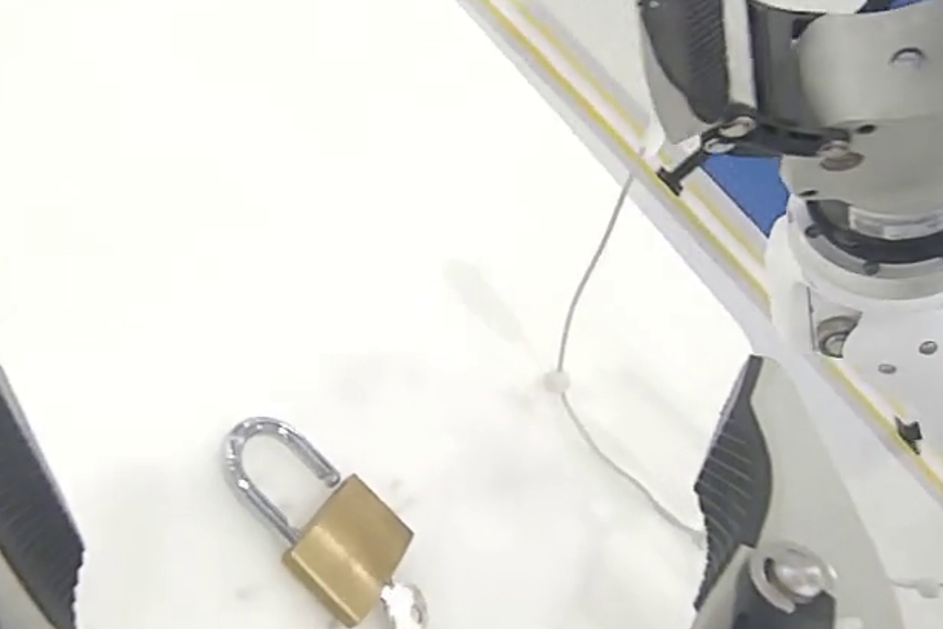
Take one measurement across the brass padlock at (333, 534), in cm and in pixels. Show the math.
Real size ≈ 10.1 cm
Edges: (229, 433), (426, 624)
Size in the image = √((426 - 229)² + (624 - 433)²) = 274 px
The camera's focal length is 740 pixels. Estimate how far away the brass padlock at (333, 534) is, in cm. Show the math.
Distance = focal length · real size / size in the image = 740 · 10.1 / 274 = 27.3 cm
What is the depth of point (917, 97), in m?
0.20
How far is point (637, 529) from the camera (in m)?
0.40
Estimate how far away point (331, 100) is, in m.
0.44
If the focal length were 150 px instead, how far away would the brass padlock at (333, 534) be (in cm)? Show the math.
Distance = focal length · real size / size in the image = 150 · 10.1 / 274 = 5.5 cm
